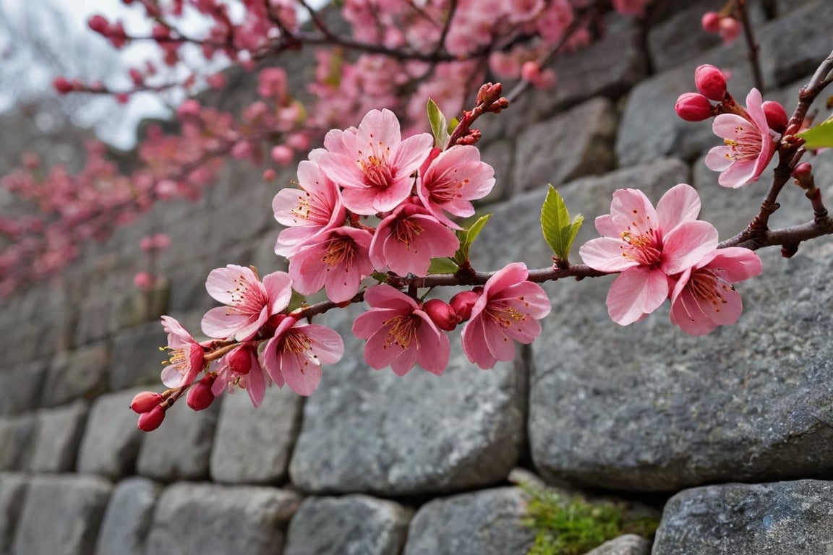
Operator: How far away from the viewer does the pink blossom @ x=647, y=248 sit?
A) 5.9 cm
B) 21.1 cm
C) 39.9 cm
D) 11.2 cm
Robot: B
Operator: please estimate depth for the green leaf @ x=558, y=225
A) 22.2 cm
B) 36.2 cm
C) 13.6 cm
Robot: A
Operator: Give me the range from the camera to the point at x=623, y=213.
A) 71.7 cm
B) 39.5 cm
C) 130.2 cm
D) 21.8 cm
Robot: D
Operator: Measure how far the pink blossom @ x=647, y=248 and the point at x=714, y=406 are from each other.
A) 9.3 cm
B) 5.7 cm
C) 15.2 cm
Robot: A
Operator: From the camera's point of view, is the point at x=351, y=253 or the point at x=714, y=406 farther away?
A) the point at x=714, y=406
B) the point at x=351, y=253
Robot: A
